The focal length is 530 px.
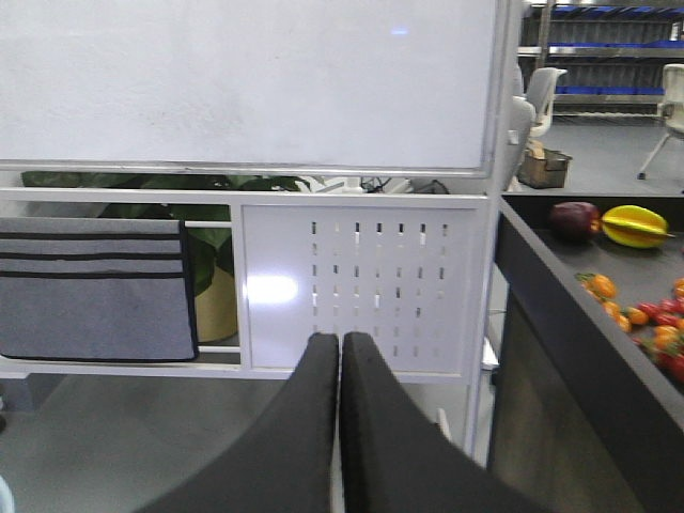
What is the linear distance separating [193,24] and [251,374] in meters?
0.647

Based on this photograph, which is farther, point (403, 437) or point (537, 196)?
point (537, 196)

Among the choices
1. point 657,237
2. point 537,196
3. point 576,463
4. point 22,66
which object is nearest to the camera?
point 576,463

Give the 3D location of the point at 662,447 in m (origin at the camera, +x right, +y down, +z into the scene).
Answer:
(0.275, 0.177, 0.455)

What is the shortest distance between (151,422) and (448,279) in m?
1.027

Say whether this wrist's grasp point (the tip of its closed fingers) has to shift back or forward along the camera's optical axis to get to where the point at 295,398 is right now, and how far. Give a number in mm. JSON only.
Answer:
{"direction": "back", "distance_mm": 33}

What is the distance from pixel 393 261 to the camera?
983 mm

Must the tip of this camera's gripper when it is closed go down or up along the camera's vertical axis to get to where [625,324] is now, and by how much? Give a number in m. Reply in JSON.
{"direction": "down", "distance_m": 0.078}

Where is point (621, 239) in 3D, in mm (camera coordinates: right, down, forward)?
(510, 0, 966)

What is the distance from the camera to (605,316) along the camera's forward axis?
1.960ft

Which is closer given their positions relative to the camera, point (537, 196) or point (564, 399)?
point (564, 399)

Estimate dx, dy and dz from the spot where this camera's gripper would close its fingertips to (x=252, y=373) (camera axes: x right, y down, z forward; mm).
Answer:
(-173, 235, 932)

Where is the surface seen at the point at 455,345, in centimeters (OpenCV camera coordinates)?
(22.8, 20.8, 104.3)

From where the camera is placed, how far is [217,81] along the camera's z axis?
2.863ft

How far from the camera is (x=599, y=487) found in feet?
2.191

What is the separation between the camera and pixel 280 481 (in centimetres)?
6.4

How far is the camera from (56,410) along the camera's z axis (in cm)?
157.9

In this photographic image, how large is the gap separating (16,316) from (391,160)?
77.8cm

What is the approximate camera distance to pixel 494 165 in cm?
90.1

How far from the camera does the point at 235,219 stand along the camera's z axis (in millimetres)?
957

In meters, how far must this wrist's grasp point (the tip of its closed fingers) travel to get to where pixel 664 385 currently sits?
0.472

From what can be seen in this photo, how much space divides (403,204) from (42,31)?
2.134 ft

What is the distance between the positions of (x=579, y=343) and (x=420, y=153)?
1.379ft

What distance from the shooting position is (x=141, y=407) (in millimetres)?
1595

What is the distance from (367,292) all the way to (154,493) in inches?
30.54

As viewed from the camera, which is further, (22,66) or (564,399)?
(22,66)

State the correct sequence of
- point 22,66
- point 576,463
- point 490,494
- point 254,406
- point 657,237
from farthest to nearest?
point 254,406 > point 657,237 > point 22,66 > point 576,463 > point 490,494
